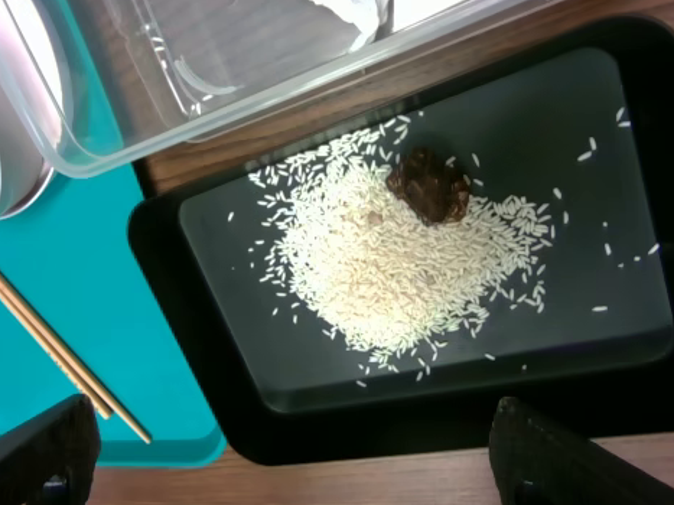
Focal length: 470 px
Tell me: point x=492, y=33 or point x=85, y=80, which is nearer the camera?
Point x=492, y=33.
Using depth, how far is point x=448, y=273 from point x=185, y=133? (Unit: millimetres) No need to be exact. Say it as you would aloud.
One hundred sixty-four millimetres.
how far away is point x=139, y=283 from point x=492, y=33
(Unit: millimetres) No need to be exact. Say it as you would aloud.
Two hundred sixty-six millimetres.
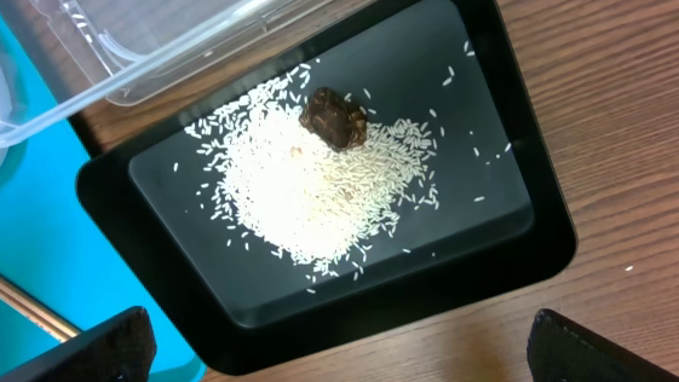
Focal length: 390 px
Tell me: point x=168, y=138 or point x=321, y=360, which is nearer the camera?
Point x=168, y=138.
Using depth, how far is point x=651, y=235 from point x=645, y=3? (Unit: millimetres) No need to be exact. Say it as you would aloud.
One hundred forty-nine millimetres.
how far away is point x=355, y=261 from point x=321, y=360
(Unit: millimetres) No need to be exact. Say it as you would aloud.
One hundred seven millimetres.
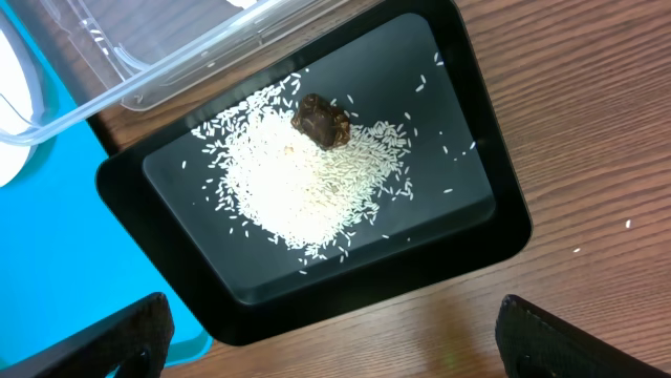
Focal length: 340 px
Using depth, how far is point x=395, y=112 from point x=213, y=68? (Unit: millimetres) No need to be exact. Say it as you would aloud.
One hundred thirty-five millimetres.
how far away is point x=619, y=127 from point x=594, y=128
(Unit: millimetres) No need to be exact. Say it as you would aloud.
Sixteen millimetres.
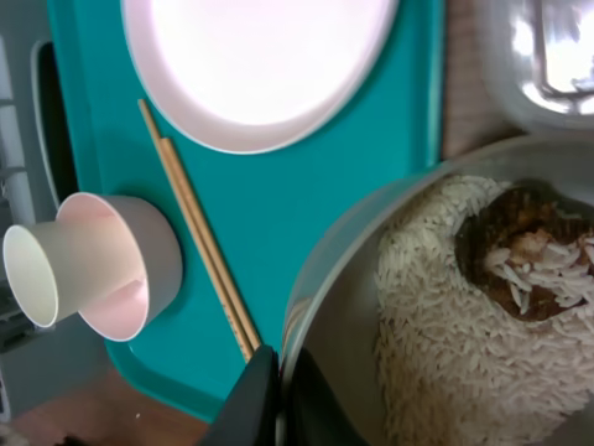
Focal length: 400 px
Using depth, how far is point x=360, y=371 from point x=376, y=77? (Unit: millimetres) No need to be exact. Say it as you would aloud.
One hundred fifty-six millimetres.
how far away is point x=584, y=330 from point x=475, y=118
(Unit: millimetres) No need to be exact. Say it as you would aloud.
One hundred fourteen millimetres.
